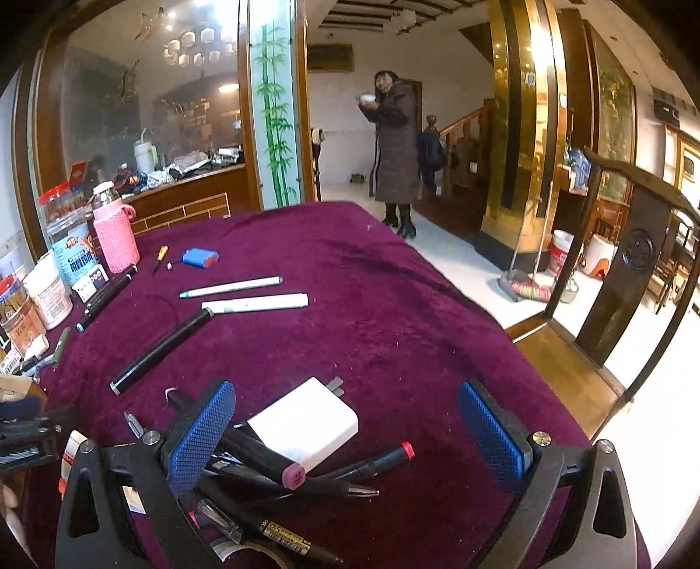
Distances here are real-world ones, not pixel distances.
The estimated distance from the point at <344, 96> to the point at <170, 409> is 188.5 inches.
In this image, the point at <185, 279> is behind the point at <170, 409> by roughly 7.2 inches.
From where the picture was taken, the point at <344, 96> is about 136.9 inches away.
